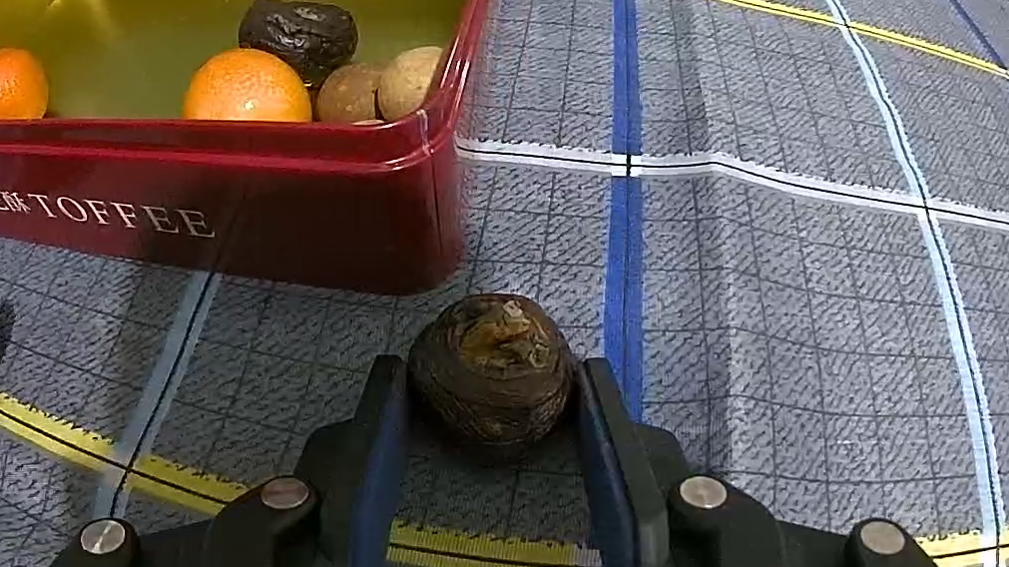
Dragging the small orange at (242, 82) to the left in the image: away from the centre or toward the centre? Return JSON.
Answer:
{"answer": "away from the centre"}
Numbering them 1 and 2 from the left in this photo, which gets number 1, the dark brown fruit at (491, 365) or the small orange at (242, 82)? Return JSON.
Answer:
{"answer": "the small orange"}
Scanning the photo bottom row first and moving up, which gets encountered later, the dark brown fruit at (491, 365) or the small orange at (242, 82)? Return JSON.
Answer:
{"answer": "the small orange"}
